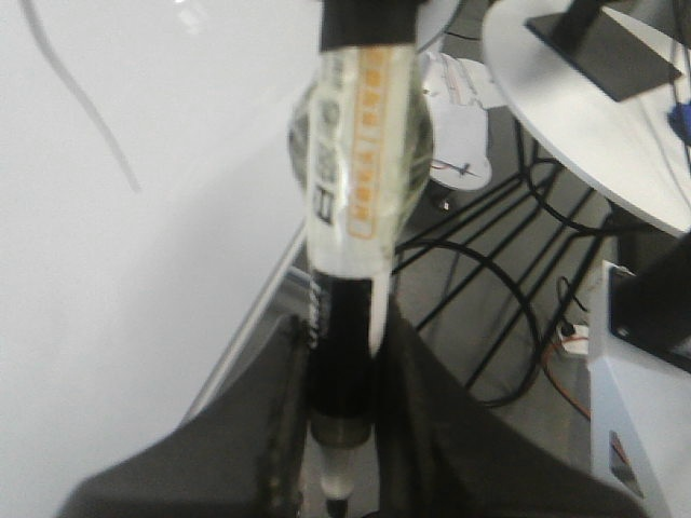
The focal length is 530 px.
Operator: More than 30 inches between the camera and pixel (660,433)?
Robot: No.
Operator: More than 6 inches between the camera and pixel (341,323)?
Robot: No.
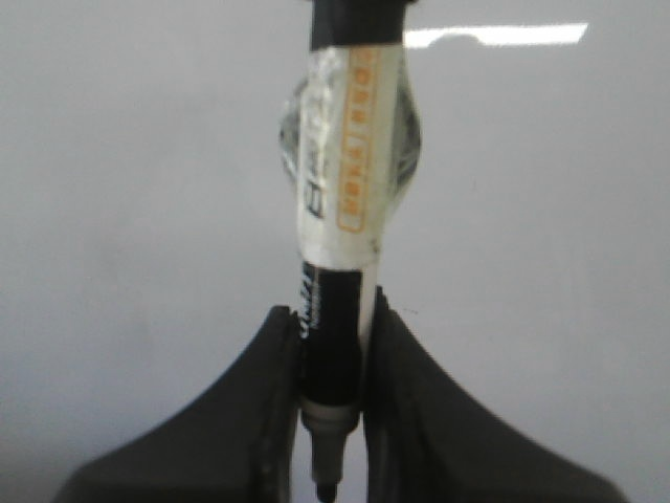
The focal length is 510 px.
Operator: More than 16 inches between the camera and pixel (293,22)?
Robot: No.
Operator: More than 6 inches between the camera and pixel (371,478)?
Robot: No.
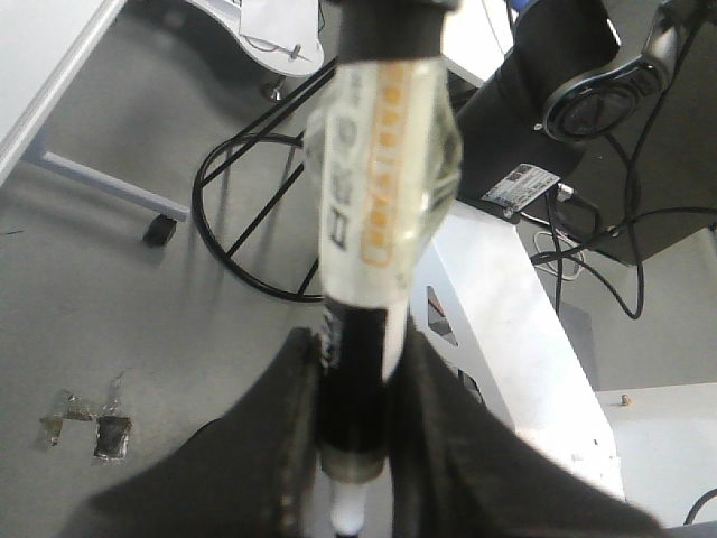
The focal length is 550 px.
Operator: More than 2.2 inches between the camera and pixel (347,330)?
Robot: Yes.
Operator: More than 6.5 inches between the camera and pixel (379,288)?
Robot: No.
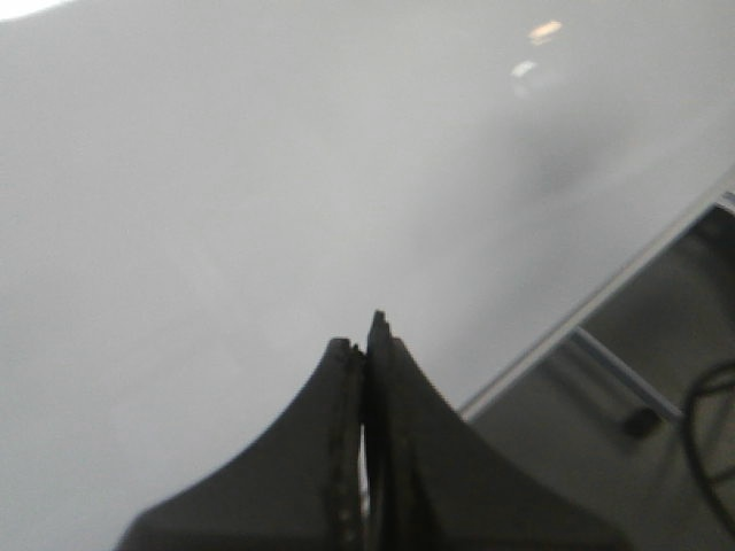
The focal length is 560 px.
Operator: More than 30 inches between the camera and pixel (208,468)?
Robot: No.
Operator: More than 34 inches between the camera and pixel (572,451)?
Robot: Yes.
